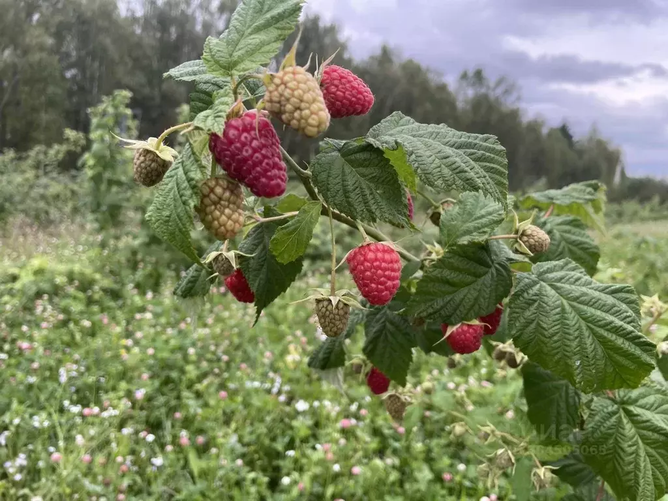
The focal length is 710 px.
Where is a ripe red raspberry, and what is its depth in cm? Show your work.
Position in the image: (251, 154)
Edge pixels: (227, 121), (279, 196)
Size in pixels = sqrt((279 - 227)^2 + (196 - 121)^2) = 91 px
True size: about 2.6 cm
Depth = focal length * true size / size in pixels = 710 * 2.6 / 91 = 20.3 cm
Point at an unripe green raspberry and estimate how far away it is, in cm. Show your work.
Position in the image: (297, 101)
Edge pixels: (275, 74), (322, 132)
Size in pixels = sqrt((322 - 275)^2 + (132 - 74)^2) = 75 px
True size: about 2.1 cm
Depth = focal length * true size / size in pixels = 710 * 2.1 / 75 = 19.9 cm
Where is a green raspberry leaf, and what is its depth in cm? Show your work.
Position in the image: (580, 327)
Edge pixels: (516, 283), (648, 374)
Size in pixels = sqrt((648 - 516)^2 + (374 - 283)^2) = 160 px
True size: about 5.9 cm
Depth = focal length * true size / size in pixels = 710 * 5.9 / 160 = 26.2 cm
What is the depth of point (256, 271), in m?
0.271
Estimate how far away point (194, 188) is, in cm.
19.9
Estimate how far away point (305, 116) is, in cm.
19.6
